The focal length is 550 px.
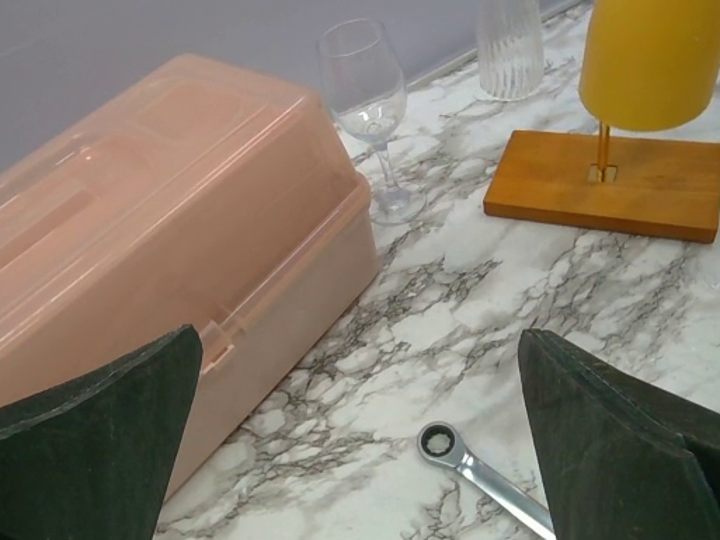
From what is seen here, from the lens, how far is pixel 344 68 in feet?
1.550

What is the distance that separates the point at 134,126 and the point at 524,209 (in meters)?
0.357

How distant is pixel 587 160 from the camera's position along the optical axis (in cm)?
55.1

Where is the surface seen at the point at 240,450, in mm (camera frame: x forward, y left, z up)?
(467, 101, -153)

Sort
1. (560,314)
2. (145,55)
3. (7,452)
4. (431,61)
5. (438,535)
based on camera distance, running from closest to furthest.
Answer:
(7,452) → (438,535) → (560,314) → (145,55) → (431,61)

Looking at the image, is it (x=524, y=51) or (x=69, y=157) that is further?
(x=524, y=51)

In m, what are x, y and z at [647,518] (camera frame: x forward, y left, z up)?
(0.077, -0.042, -0.036)

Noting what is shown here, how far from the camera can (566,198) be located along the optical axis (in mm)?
526

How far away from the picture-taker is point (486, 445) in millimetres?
414

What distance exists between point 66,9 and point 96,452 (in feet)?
1.937

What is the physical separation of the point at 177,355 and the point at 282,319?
0.315 metres

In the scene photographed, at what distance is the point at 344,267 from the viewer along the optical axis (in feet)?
1.609

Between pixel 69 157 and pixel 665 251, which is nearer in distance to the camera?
pixel 69 157

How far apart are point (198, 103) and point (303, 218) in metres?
0.122

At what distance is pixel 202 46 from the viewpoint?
63.2 centimetres

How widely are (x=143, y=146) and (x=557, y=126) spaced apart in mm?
453

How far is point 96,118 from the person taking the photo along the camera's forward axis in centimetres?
45.8

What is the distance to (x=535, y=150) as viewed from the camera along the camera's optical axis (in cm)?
58.2

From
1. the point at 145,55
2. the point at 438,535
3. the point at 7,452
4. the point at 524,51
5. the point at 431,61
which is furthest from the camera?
the point at 431,61

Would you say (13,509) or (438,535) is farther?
(438,535)

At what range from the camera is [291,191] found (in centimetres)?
41.7

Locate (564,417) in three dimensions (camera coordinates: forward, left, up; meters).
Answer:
(0.111, -0.042, -0.030)

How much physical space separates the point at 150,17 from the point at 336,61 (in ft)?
0.826
